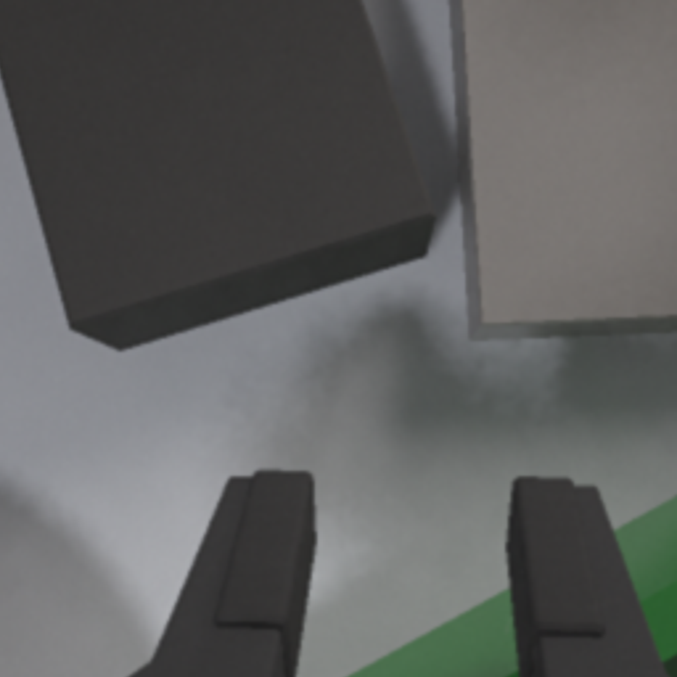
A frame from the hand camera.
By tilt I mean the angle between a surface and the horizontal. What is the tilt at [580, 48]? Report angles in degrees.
0°
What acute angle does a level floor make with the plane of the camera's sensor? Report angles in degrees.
9°
